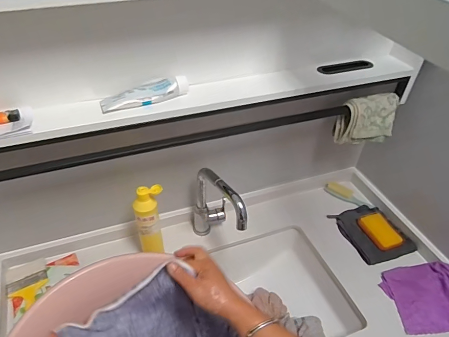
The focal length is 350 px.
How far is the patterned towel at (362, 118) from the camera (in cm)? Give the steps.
Opposite edges: (337, 118), (395, 118)
Actual span ≈ 13.7 cm
Span in pixels = 395 − 337 = 58 px
Depth = focal length × actual span / span in pixels = 350 × 13.7 / 58 = 82.7 cm
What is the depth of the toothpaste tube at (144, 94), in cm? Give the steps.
Opposite edges: (100, 106), (188, 83)
Actual span ≈ 16.9 cm
Span in pixels = √((188 − 100)² + (106 − 83)²) = 91 px
Depth = focal length × actual span / span in pixels = 350 × 16.9 / 91 = 65.0 cm
